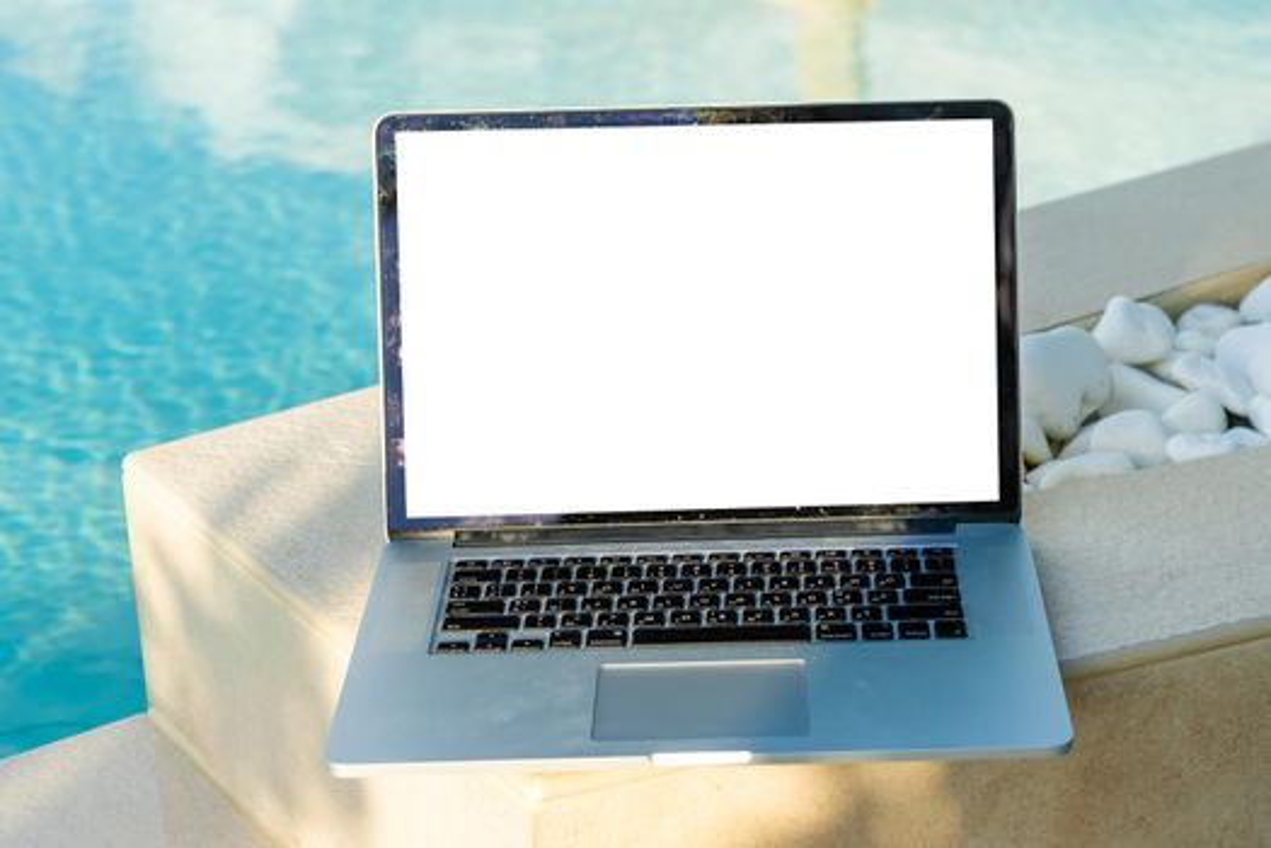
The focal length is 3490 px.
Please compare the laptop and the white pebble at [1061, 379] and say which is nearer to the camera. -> The laptop.
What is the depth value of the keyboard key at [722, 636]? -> Around 183 centimeters.
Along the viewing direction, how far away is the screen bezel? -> Around 192 centimeters.
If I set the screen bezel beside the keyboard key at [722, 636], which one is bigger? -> The screen bezel.
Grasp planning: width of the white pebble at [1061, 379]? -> Around 7 centimeters.
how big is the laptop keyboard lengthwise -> Around 27 centimeters.
